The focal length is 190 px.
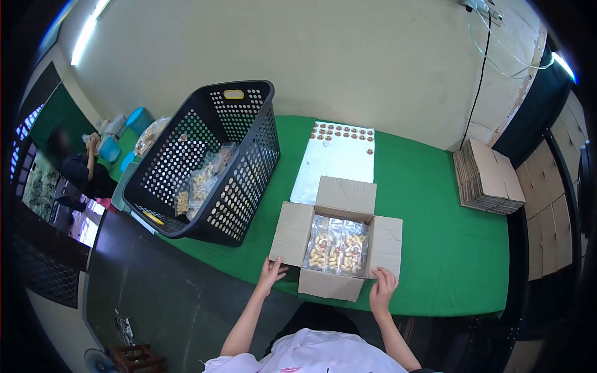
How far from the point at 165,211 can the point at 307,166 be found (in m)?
0.630

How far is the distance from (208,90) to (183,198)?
1.555 feet

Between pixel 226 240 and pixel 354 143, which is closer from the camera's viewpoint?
pixel 226 240

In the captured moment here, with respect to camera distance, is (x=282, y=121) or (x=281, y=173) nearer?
(x=281, y=173)

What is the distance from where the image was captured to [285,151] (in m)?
0.859

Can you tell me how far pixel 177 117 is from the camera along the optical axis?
0.628 metres

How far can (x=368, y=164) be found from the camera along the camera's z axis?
0.786 meters

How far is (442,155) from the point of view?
2.644ft

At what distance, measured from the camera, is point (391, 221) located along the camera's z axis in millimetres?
550

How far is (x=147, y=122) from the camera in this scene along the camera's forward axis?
1.238 metres

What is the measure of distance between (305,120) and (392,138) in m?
0.454

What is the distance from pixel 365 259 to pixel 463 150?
2.619 ft

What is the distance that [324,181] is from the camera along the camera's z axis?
627 mm

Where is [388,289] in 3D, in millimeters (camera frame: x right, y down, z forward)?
(229, 264, 413)

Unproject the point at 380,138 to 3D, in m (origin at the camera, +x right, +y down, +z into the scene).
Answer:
(0.390, -0.249, 0.860)

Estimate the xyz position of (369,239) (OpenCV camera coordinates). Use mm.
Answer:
(220, 165, 581)

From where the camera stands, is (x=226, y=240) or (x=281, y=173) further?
(x=281, y=173)

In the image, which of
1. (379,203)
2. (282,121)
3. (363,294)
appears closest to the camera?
(363,294)

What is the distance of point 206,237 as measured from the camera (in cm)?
42.9

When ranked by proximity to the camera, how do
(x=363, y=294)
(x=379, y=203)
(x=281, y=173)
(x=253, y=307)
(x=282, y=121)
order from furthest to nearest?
(x=282, y=121), (x=281, y=173), (x=379, y=203), (x=363, y=294), (x=253, y=307)

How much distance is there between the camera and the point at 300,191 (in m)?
0.757

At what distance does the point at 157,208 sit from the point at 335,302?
73.0cm

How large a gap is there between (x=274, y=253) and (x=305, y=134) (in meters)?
0.579
